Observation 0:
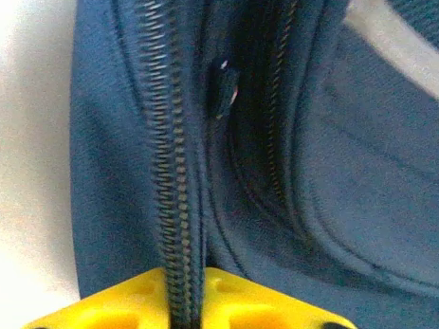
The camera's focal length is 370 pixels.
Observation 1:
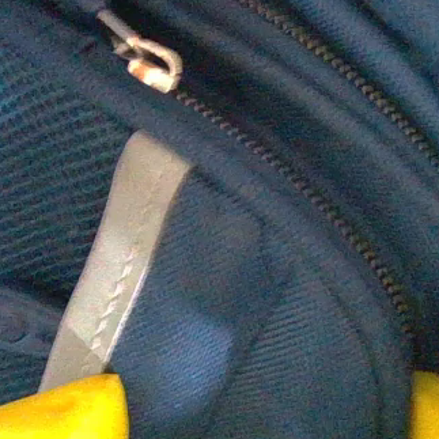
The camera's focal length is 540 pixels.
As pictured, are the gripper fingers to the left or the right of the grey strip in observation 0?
left
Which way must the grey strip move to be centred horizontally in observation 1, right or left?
right
